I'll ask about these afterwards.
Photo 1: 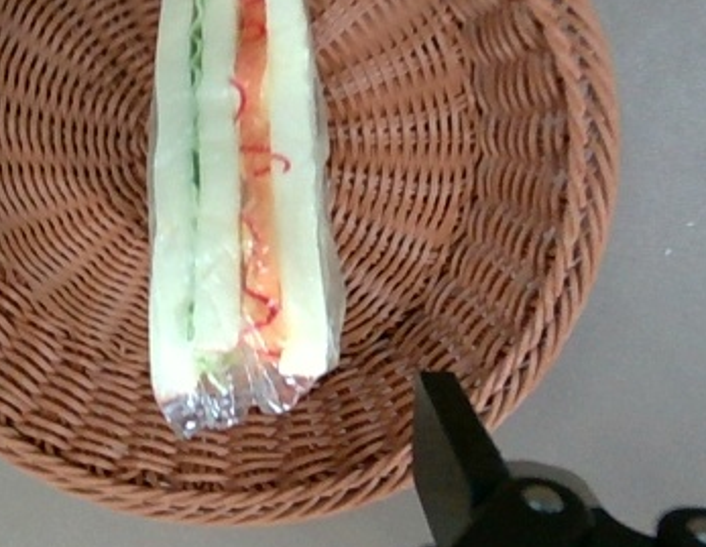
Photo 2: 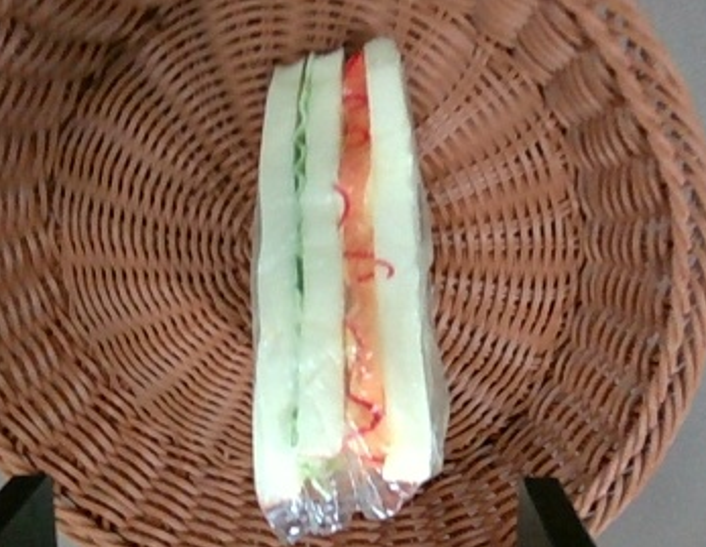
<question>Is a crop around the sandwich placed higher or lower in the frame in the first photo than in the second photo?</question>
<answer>higher</answer>
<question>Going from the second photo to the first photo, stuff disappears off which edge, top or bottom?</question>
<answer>top</answer>
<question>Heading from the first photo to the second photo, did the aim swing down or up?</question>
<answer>up</answer>
